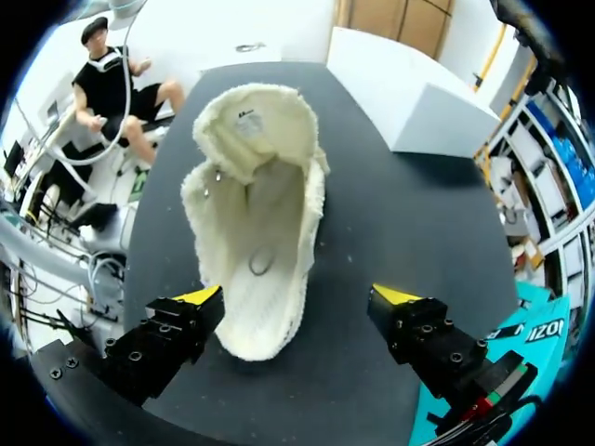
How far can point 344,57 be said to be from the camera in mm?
335

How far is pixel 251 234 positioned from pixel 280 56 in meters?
1.111

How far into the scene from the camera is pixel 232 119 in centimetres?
13.1

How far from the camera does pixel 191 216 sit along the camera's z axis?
11.9 cm

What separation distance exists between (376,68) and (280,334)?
401mm

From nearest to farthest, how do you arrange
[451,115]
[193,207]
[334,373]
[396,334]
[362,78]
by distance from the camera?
[396,334] < [193,207] < [334,373] < [451,115] < [362,78]

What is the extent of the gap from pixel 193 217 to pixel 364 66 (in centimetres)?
39.2

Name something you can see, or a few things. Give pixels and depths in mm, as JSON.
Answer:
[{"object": "shoe", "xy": [256, 213], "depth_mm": 210}, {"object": "white box", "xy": [418, 92], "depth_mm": 186}]

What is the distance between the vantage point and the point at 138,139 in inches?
36.30

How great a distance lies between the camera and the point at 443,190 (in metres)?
0.263

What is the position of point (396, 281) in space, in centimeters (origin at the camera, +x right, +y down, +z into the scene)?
(11.3, 7.0, 19.6)

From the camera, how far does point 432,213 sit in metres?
0.240

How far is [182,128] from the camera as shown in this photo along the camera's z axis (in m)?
0.289

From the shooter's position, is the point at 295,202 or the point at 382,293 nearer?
the point at 382,293

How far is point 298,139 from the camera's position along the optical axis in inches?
5.59

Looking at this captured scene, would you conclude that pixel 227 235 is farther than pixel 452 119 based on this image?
No

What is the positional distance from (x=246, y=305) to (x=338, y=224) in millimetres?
132

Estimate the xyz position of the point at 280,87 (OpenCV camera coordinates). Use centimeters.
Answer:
(-1.1, -8.4, 10.5)
